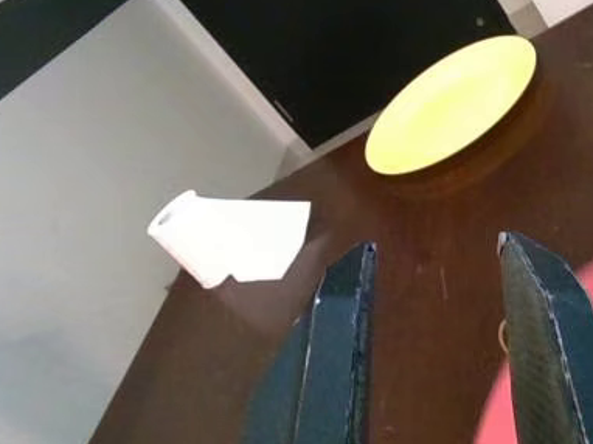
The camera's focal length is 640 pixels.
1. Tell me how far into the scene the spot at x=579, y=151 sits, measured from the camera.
About 47.8 centimeters.
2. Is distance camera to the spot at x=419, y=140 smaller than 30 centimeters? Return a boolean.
False
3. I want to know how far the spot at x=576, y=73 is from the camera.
About 55.6 centimeters.
